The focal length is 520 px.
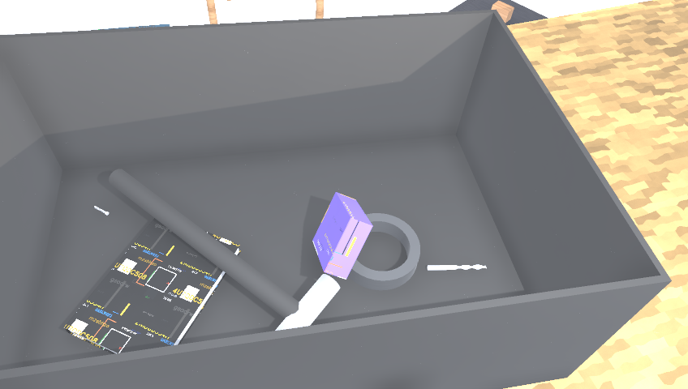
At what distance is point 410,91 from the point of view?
0.745 m

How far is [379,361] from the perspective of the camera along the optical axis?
0.447 m

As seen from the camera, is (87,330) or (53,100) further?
(53,100)

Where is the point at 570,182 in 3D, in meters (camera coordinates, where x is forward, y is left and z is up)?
(0.539, -0.234, 0.012)

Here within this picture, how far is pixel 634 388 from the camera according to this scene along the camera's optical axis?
1.945ft

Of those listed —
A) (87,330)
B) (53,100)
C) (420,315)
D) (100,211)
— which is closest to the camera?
(420,315)

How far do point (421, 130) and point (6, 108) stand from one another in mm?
548

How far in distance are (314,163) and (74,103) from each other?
1.070 feet

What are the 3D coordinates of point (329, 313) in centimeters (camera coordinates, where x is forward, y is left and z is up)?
(62.7, 1.7, -14.2)

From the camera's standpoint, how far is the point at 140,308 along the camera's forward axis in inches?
23.65

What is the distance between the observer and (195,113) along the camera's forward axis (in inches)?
27.78

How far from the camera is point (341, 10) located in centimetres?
222.0

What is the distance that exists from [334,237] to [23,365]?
1.197 ft

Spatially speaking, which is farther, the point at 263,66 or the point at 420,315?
the point at 263,66

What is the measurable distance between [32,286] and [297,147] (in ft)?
1.272

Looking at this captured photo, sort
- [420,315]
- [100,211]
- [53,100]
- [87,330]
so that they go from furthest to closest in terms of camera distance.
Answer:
[100,211] → [53,100] → [87,330] → [420,315]

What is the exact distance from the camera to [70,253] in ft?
2.159

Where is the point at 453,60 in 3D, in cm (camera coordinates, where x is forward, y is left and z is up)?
(71.5, -14.9, 18.3)

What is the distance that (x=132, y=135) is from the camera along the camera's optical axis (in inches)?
28.21

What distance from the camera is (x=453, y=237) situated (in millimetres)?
707

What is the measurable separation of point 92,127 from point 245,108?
202 mm

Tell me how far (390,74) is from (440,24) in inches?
3.62
